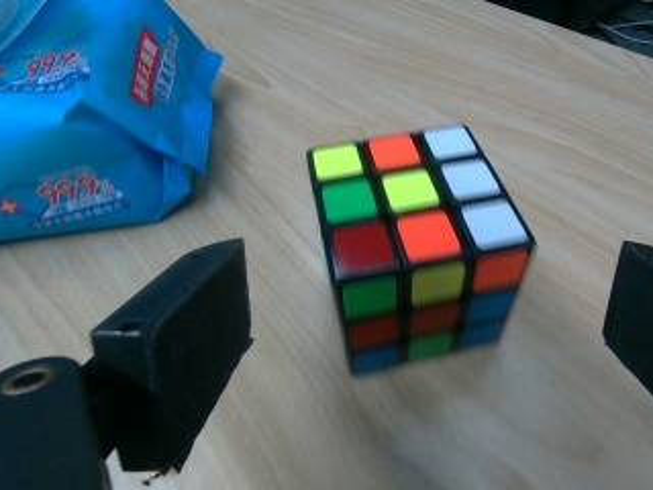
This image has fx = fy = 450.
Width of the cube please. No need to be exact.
about 54 millimetres

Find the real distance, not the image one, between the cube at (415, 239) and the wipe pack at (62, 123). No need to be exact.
about 135 millimetres

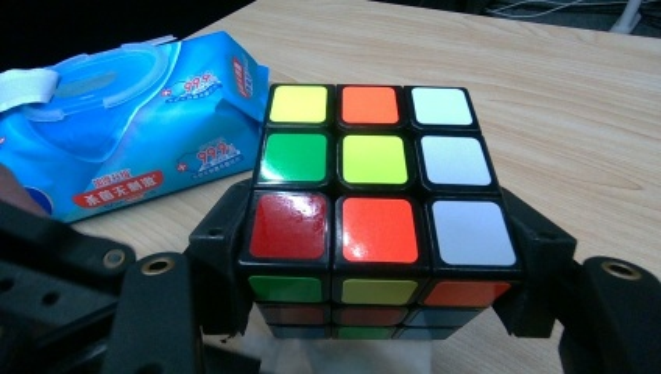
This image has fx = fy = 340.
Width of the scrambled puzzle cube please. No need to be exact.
about 58 millimetres

